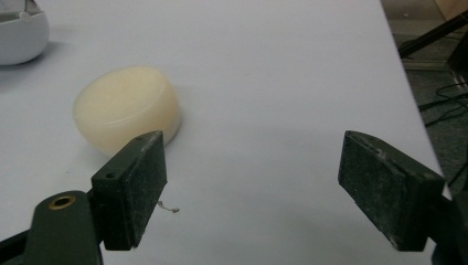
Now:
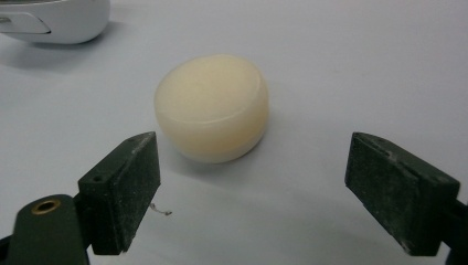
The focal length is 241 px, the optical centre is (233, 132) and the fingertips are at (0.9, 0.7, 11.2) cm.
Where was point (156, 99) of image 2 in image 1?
[74, 107]
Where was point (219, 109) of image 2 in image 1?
[124, 111]
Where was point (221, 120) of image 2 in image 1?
[125, 120]
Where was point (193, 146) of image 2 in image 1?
[105, 143]
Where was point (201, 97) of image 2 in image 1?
[111, 102]
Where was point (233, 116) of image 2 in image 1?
[136, 115]
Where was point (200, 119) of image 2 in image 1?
[108, 120]
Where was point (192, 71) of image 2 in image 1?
[107, 81]
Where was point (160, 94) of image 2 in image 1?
[78, 102]
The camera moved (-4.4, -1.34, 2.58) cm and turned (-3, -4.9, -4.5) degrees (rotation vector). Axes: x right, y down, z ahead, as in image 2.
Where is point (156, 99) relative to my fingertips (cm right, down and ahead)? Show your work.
Match in image 1: (74, 107)
Lens distortion: small
Corrected for the turn = (74, 107) rotated by (3, 4.9, 4.5) degrees = (104, 85)
Shift in x = 104 - 156 = -52 px
Pixels from centre = 104 - 233 = -129 px
Depth = (focal length × move right - pixels from centre × move ahead) / shift = (241 × (-4.4) - (-129) × 2.58) / (-52) = (-1060.4 - (-332.82)) / (-52) = -727.58 / (-52) = 14.0 cm
Right of the camera = (x - centre x) × depth / focal length = (156 - 233) × 14.0 / 241 = -4.5 cm
Down from the camera = (y - centre y) × depth / focal length = (99 - 132) × 14.0 / 241 = -1.9 cm
Offset = (right, down, depth) - fingertips = (-4.5, -1.9, 14.0) - (0.9, 0.7, 11.2) = (-5.4, -2.6, 2.8) cm
Between the fingers? no
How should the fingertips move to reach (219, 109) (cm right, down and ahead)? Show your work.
Match in image 1: (124, 111)
Lens distortion: small
Corrected for the turn = (124, 111) rotated by (3, 4.9, 4.5) degrees = (150, 92)
Shift in x = 150 - 219 = -69 px
Pixels from centre = 150 - 233 = -83 px
Depth = (focal length × move right - pixels from centre × move ahead) / shift = (241 × (-4.4) - (-83) × 2.58) / (-69) = (-1060.4 - (-214.14)) / (-69) = -846.26 / (-69) = 12.3 cm
Right of the camera = (x - centre x) × depth / focal length = (219 - 233) × 12.3 / 241 = -0.7 cm
Down from the camera = (y - centre y) × depth / focal length = (109 - 132) × 12.3 / 241 = -1.2 cm
Offset = (right, down, depth) - fingertips = (-0.7, -1.2, 12.3) - (0.9, 0.7, 11.2) = (-1.6, -1.9, 1.1) cm
Between the fingers? no
